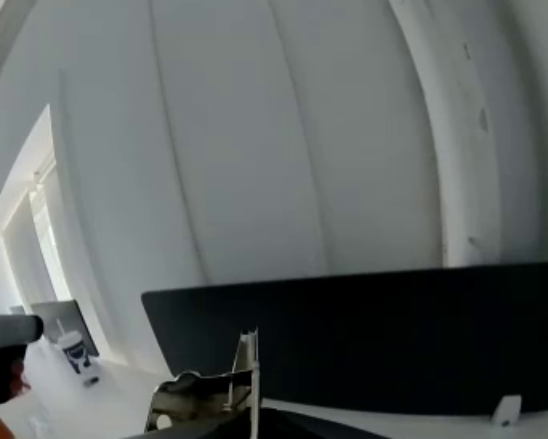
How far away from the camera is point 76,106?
2.332 ft

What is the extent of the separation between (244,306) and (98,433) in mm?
485

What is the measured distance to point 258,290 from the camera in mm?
361

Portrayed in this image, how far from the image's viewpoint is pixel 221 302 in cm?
39.2

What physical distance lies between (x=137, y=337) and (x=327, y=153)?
2.609 ft

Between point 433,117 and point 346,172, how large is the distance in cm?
16.4

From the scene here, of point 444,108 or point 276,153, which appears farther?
point 276,153

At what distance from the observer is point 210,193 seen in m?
0.54

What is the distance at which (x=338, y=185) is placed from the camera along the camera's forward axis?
43.7cm

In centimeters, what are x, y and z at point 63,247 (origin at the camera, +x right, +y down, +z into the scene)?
(-120.1, 8.4, 111.6)

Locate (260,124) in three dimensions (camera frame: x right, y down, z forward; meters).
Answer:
(-0.025, -0.187, 0.483)

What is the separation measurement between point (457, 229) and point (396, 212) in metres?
0.12

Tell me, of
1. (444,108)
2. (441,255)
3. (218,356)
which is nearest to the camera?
(444,108)

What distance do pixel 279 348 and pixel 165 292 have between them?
0.850 ft

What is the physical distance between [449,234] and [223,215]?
41.8 centimetres

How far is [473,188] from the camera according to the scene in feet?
0.91

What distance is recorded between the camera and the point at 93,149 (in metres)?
0.68

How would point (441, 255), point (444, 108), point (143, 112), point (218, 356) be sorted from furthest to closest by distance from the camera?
1. point (143, 112)
2. point (218, 356)
3. point (441, 255)
4. point (444, 108)

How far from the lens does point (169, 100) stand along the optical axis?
22.02 inches

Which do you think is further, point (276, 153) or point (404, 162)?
point (276, 153)

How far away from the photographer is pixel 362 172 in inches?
16.59

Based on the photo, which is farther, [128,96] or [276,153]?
[128,96]

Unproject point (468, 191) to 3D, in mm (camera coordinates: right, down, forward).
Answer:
(251, -51, 280)
